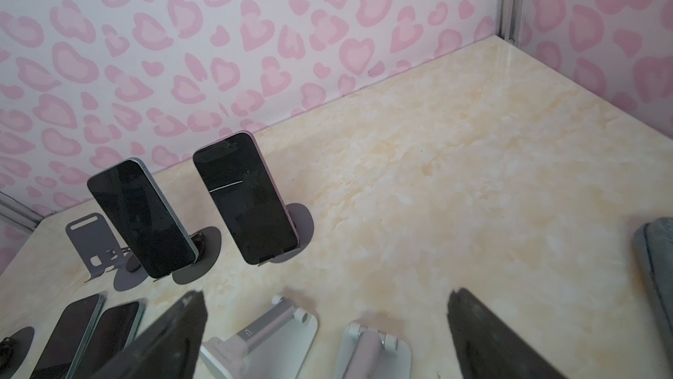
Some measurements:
Pushing the purple-edged phone leftward: does that bring it nearer the image centre?
Answer: no
Suppose the image were accidentally flipped top-to-bottom. On which side of centre would the purple-edged phone then be, right or left?
Answer: left
